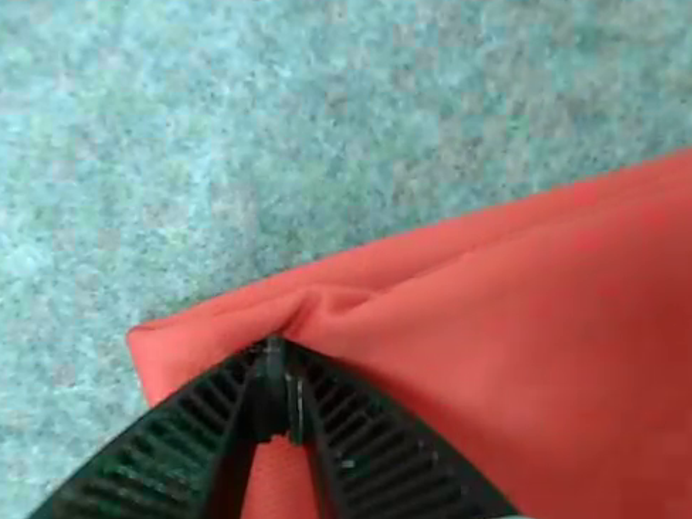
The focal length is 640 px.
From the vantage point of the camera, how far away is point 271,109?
0.369 feet

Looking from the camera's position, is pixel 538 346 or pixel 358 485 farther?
pixel 538 346

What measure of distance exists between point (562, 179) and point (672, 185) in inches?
0.70

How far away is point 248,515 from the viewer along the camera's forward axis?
0.121 m

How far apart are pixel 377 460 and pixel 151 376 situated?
0.153 feet

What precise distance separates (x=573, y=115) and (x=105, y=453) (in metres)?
0.095

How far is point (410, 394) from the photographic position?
0.118 meters

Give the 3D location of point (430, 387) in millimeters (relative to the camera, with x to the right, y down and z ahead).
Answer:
(15, 23, 118)

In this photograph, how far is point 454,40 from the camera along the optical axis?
0.113 metres

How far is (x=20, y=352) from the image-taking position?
118 mm

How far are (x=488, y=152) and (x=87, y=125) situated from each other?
7.1cm

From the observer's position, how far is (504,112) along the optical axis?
116 mm

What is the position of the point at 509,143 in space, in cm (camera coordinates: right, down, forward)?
(2.9, -2.1, 11.8)

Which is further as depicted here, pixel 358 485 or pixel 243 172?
pixel 243 172

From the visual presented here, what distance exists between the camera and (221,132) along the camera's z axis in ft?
0.369

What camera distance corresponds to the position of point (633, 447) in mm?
125
